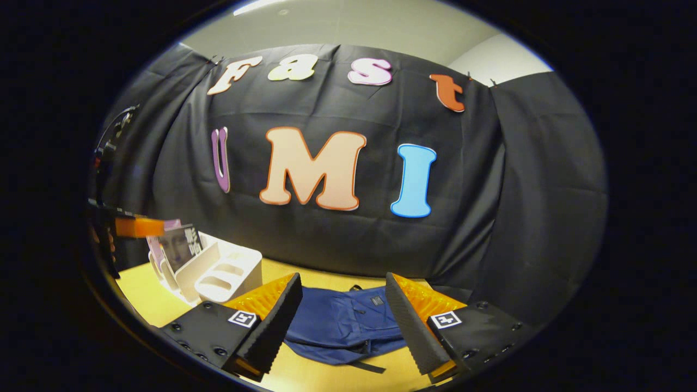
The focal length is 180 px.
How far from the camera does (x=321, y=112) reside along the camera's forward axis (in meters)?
0.56

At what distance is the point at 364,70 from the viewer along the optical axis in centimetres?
53.9

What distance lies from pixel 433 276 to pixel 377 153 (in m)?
0.67

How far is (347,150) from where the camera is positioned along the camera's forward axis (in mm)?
572

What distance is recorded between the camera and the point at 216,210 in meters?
0.62

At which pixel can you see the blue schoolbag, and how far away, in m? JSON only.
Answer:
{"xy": [342, 326], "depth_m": 0.300}

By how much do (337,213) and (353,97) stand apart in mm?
503

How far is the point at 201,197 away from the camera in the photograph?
1.872ft

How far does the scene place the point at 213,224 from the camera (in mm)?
626

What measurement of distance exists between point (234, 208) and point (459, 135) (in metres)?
1.02

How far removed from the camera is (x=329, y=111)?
0.56 m

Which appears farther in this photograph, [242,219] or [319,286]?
[242,219]

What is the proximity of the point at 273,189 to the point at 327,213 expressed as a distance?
0.23 metres

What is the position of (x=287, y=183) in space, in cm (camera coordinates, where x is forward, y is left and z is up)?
(59.5, 22.0, 7.0)

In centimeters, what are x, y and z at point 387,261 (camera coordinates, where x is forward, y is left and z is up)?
(65.3, -15.4, -28.0)

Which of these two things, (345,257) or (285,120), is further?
(345,257)

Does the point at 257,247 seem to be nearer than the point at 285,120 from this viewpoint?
No

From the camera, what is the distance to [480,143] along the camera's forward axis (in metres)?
0.58
